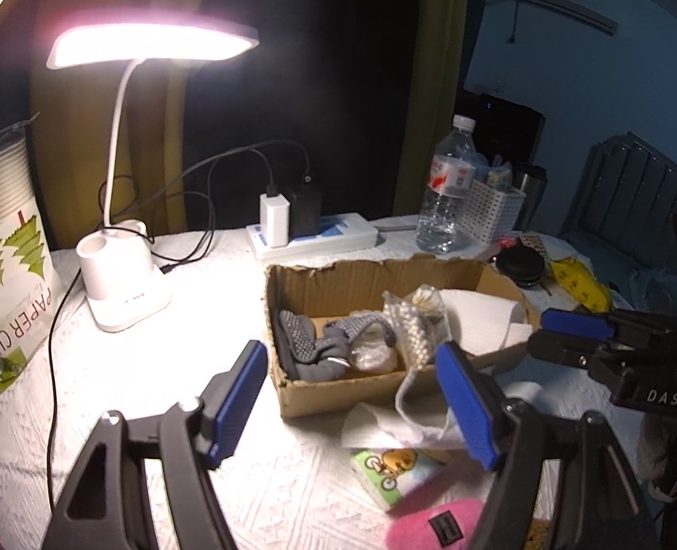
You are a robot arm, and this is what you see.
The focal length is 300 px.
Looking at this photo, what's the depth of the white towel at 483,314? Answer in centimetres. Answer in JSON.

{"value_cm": 28.0}

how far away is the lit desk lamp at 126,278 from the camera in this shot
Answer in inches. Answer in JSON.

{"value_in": 10.5}

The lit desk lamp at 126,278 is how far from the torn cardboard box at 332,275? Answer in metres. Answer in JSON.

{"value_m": 0.233}

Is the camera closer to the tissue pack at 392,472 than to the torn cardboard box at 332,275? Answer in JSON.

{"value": true}

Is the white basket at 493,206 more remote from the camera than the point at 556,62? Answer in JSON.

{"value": false}

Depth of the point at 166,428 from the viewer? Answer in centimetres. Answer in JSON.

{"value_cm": 6.2}

